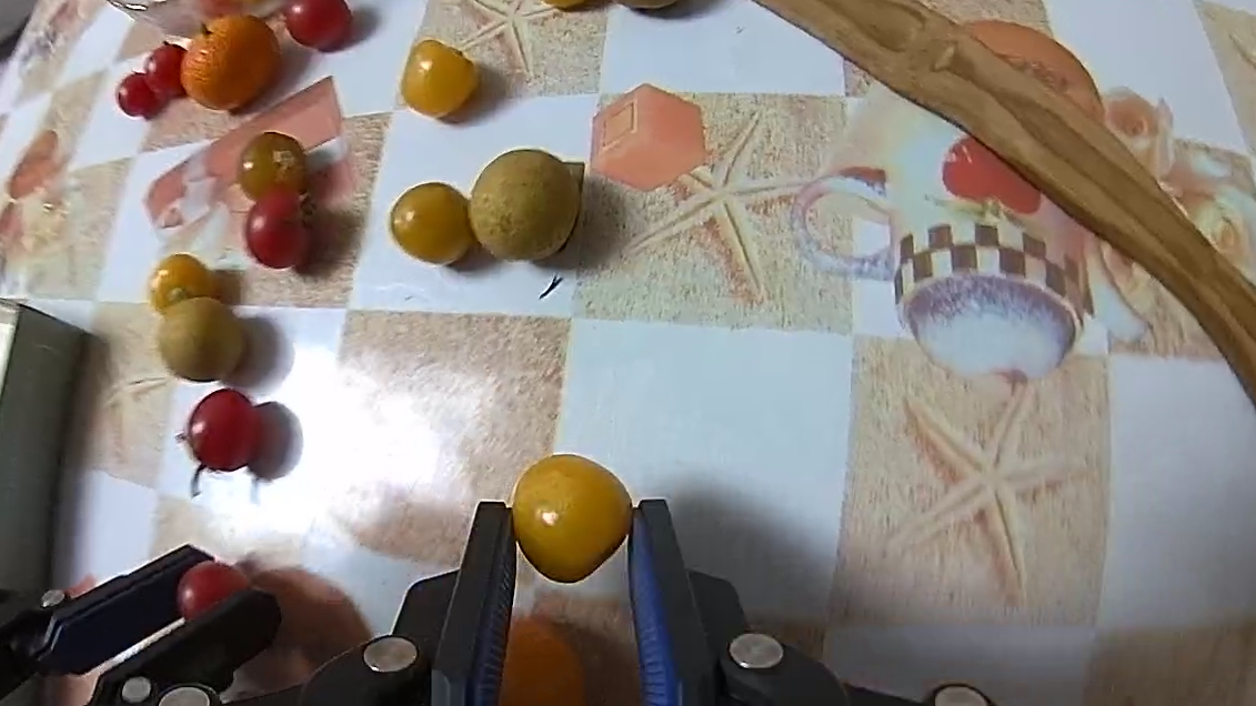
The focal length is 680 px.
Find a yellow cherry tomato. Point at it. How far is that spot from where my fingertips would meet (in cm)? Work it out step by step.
Where the fingertips would meet: pixel (573, 541), depth ≈ 12.9 cm
Yellow cherry tomato: pixel (572, 517), depth ≈ 11.3 cm
Ahead = object depth - fingertip depth = 11.3 - 12.9 = -1.6 cm
Right of the fingertips ≈ 0.0 cm
Down from the fingertips ≈ -0.9 cm
Straight-line distance = √(ahead² + right² + down²) = √((-1.6)² + 0.0² + (-0.9)²) = 1.8 cm
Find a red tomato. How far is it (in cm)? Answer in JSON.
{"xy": [212, 585], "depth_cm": 15.0}
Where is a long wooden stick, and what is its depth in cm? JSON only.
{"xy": [916, 39], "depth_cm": 14.5}
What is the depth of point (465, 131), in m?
0.186
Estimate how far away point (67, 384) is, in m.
0.212
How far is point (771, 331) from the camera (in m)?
0.149
